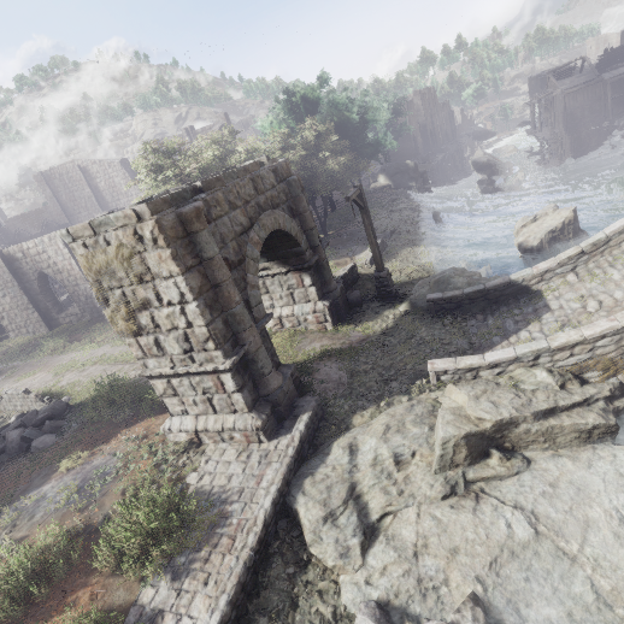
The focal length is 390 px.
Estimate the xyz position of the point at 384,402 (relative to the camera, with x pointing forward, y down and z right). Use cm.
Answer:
(1015, 234, 192)

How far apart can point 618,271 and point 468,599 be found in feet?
29.0

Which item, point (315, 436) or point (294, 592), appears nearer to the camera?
point (294, 592)

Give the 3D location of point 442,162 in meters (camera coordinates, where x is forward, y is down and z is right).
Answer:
(65.58, -26.73, 23.24)

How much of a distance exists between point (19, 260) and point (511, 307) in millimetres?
27852

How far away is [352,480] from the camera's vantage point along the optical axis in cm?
840

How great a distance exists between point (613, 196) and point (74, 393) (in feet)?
109

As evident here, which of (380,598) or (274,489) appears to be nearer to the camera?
(380,598)

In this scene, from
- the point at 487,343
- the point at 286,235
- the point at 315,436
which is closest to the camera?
the point at 315,436

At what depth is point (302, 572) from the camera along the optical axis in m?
7.22

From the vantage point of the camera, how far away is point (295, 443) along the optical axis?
9127 millimetres

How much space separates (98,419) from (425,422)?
10433 mm

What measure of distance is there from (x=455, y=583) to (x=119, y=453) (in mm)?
8611

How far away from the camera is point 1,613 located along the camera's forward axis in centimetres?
756

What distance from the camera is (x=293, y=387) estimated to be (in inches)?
419

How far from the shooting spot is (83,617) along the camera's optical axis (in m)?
6.85

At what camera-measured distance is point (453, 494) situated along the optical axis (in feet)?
25.4

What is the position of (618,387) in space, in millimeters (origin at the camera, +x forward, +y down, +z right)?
(8424, 1666, 6868)

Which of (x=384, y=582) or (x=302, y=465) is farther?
(x=302, y=465)

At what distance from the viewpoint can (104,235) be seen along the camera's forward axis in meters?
8.15

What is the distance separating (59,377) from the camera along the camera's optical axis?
17989 mm

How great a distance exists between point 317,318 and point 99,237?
25.7ft

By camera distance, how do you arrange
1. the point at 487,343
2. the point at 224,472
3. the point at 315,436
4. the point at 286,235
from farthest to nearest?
the point at 286,235 > the point at 487,343 > the point at 315,436 > the point at 224,472
